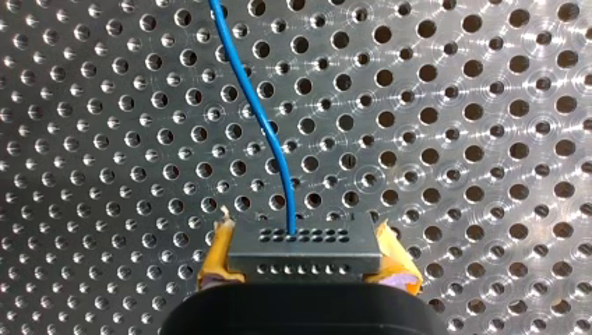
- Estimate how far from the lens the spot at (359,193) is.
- Roughly 22 cm.
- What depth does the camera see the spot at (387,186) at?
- Roughly 22 cm.
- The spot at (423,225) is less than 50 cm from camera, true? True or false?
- True.
